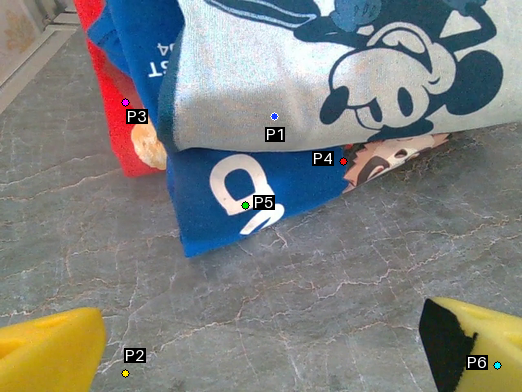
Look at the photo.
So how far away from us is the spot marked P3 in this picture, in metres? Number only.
0.191
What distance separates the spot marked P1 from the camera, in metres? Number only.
0.132
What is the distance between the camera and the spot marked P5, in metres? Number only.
0.160
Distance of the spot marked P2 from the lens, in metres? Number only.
0.143
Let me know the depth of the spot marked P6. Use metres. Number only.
0.065
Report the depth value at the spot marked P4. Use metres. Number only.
0.167
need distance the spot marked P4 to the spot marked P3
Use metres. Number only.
0.132
